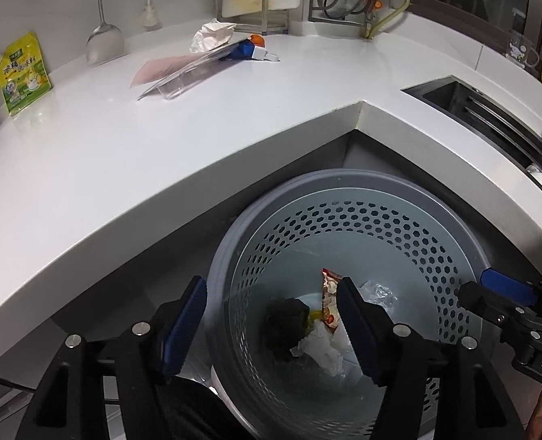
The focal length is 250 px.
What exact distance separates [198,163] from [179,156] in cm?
1.7

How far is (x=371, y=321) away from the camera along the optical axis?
0.078 meters

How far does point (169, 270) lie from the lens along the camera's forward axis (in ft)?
0.633

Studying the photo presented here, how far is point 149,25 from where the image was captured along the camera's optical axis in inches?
16.99

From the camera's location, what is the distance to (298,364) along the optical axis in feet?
0.986

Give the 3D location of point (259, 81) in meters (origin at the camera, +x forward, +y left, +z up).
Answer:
(0.241, 0.013, 0.152)

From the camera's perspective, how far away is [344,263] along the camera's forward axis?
343 mm

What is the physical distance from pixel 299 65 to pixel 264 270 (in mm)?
272

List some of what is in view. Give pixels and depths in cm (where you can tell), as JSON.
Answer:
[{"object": "snack wrapper", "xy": [328, 294]}, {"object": "green-yellow pouch", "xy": [22, 72]}, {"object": "grey perforated trash bin", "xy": [353, 226], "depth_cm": 29.7}, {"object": "clear plastic tray", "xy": [187, 74]}, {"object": "sink", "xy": [482, 109]}, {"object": "dark wad", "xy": [286, 325], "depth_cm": 33.4}]

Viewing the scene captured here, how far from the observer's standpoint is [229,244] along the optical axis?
19.0 centimetres

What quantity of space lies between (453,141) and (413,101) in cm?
8.4

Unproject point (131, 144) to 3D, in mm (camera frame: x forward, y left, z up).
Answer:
(160, 106, 57)

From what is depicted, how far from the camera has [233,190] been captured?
175mm

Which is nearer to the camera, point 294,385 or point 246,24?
point 294,385

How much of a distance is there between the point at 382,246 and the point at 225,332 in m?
0.235

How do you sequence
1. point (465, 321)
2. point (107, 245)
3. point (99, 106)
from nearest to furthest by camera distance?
point (107, 245) < point (465, 321) < point (99, 106)

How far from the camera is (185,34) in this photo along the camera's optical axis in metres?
0.521

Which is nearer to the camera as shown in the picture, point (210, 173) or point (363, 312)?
point (363, 312)
